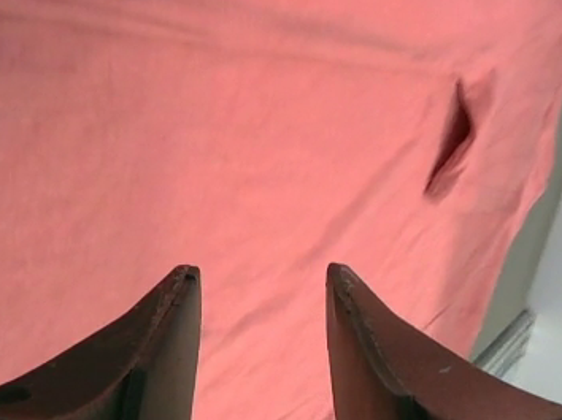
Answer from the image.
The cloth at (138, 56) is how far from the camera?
~20.0 centimetres.
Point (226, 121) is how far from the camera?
~24.5 centimetres.
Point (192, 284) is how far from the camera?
~13.1 centimetres.
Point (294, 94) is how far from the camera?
~27.0 centimetres.
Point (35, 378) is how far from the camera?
~8.0 centimetres.
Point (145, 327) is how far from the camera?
~10.2 centimetres.
